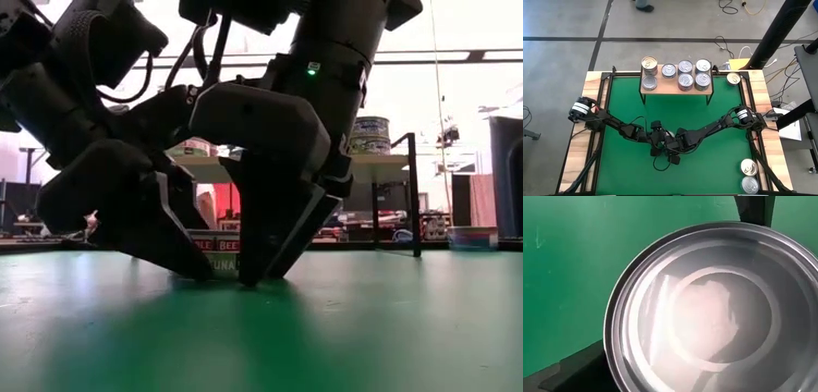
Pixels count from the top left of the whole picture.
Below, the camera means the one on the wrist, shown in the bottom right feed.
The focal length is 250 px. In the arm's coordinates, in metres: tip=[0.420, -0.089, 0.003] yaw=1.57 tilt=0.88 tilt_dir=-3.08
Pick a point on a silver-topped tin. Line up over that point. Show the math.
Silver-topped tin: at (727, 324)
Going straight down, the gripper lands at: (723, 340)
Error right in the picture ≈ 0.002 m
Error up in the picture ≈ -0.001 m
Picture right, in the arm's axes = (cos(yaw), sin(yaw)) = (cos(1.57), sin(1.57)) = (0.001, 1.000)
Picture up, in the arm's axes = (-sin(yaw), cos(yaw)) = (-1.000, 0.001)
Move = error right × picture right + error up × picture up = 0.002 × (0.001, 1.000) + (-0.001) × (-1.000, 0.001) = (0.001, 0.002) m
New position = tip + move = (0.420, -0.089) + (0.001, 0.002) = (0.421, -0.087) m
Distance to move = √(0.001² + 0.002²) = 0.002 m
Lined up before the move (within 0.02 m)? 0.002 < 0.02, so yes
